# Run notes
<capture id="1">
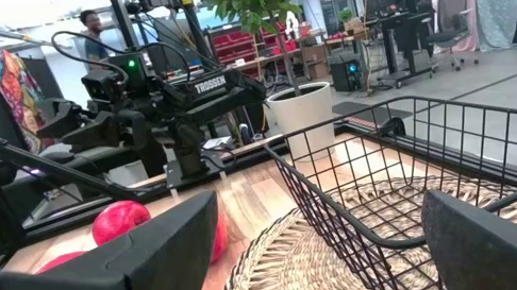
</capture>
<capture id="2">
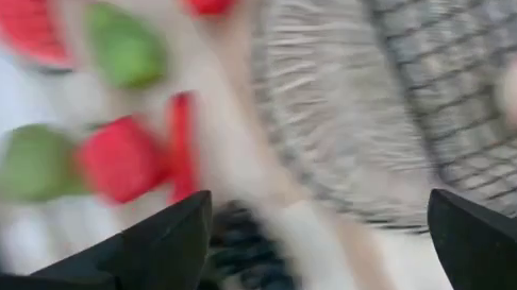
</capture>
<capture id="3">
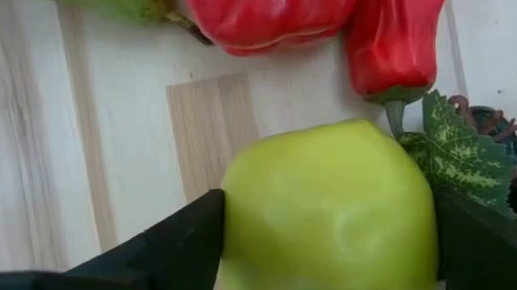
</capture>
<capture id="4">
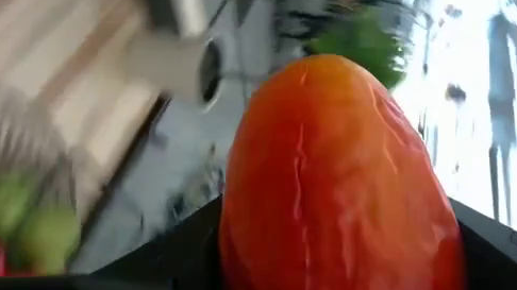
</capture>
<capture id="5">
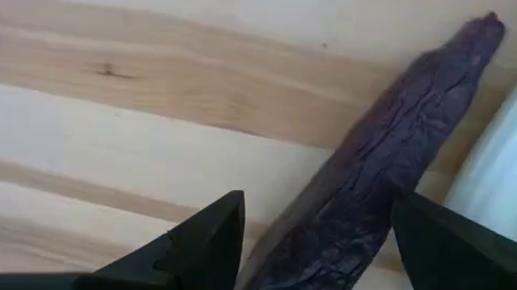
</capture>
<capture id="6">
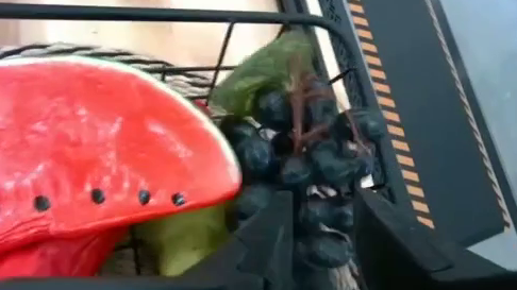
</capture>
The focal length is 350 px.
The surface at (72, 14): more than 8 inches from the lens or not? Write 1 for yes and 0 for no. 0
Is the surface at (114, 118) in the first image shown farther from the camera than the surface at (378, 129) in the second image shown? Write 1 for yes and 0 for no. 1
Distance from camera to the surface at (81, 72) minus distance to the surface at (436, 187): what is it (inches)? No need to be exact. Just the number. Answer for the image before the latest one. 1
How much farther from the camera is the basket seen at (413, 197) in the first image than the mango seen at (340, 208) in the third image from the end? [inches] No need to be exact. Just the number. 14
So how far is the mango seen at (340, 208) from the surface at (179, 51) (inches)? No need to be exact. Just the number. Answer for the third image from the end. 21
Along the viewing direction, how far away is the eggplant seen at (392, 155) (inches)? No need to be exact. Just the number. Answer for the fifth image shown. 4
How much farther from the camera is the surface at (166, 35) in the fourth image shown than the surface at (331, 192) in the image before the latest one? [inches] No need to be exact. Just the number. 20
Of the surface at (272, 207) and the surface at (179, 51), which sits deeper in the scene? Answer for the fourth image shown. surface at (179, 51)
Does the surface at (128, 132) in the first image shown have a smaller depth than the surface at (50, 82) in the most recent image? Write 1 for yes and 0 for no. 0
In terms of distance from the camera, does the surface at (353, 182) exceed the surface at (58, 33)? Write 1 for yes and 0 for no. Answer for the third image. 0
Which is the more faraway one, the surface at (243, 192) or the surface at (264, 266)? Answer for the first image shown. surface at (243, 192)
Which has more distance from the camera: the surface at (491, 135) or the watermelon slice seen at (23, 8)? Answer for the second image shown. watermelon slice seen at (23, 8)
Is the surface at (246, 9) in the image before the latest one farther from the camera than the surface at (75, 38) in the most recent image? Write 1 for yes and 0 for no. 0
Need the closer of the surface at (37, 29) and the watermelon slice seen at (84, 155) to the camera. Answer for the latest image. watermelon slice seen at (84, 155)
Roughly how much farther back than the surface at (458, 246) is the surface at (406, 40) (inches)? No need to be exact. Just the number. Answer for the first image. 179
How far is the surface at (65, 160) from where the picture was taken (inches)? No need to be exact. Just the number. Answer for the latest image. 5
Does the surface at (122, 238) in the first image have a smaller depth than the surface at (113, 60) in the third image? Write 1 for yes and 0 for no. 1
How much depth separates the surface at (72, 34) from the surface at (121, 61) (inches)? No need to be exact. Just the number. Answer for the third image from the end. 5
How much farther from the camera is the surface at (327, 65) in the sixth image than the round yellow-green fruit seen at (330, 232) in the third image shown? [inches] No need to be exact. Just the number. 9
